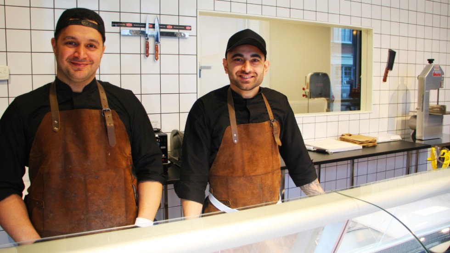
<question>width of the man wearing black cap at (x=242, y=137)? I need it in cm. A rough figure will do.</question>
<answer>59 cm</answer>
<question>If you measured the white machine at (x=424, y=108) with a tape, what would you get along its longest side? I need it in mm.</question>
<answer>727 mm</answer>
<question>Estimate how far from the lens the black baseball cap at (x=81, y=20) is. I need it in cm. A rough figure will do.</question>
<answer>197 cm</answer>
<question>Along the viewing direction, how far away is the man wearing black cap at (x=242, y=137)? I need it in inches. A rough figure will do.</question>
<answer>93 in</answer>
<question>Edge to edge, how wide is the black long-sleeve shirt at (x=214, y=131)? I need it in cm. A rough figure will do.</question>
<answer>57 cm</answer>
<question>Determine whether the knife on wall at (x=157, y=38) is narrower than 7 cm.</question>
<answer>yep</answer>
